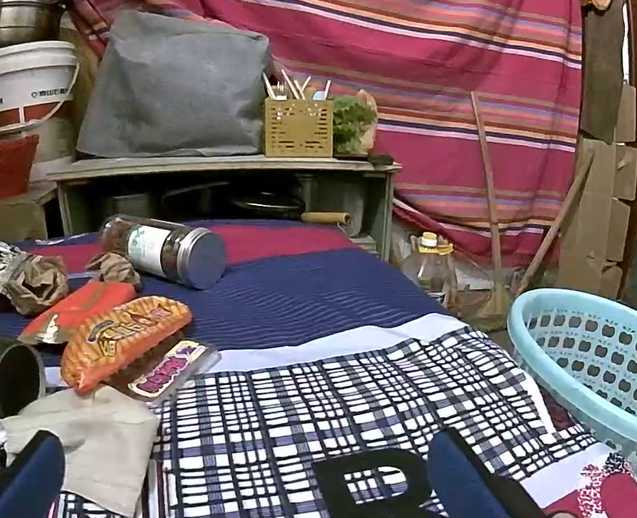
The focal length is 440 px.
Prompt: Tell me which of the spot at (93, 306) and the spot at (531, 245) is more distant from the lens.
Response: the spot at (531, 245)

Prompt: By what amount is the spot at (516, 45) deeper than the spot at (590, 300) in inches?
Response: about 38 inches

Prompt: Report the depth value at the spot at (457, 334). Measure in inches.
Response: about 13 inches

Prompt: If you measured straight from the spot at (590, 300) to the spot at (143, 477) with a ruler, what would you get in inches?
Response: about 18 inches

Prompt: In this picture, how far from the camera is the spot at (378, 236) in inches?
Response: about 41 inches

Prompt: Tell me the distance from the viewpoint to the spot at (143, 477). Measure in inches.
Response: about 7 inches

